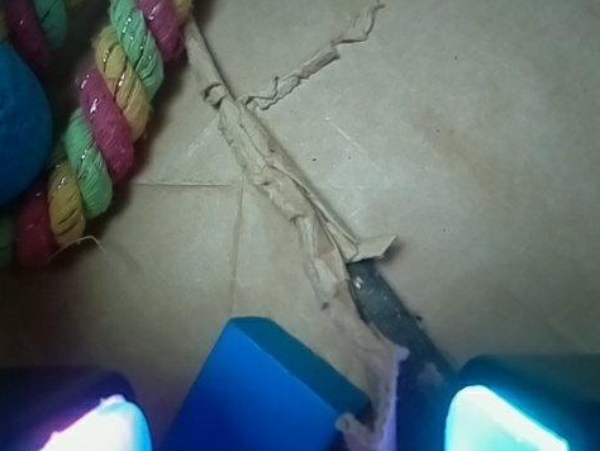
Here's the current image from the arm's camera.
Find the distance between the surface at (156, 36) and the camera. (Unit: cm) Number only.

10.5

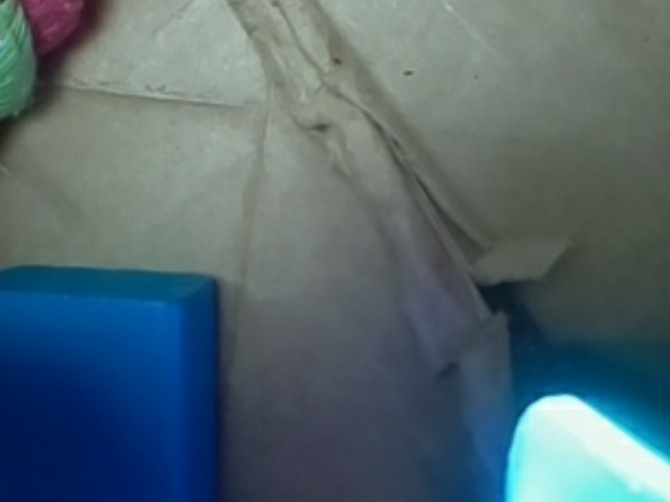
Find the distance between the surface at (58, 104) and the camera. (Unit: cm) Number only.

10.3

